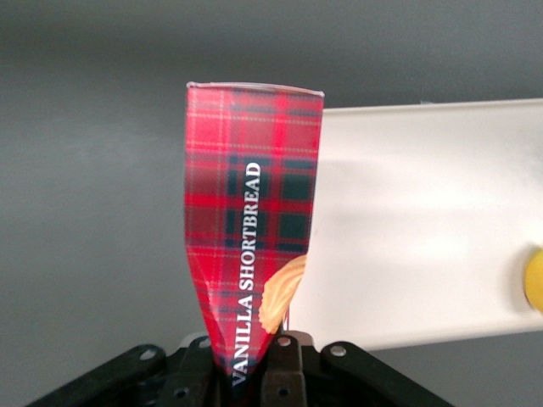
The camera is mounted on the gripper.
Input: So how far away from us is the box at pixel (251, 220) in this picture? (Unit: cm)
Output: About 10.1cm.
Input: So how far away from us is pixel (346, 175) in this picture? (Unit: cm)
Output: About 35.8cm.
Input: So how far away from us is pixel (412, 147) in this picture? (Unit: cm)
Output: About 36.2cm.
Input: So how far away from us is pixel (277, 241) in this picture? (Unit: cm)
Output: About 10.2cm.
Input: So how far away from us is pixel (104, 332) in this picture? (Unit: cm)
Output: About 35.1cm.
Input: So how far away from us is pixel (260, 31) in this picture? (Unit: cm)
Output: About 33.4cm.
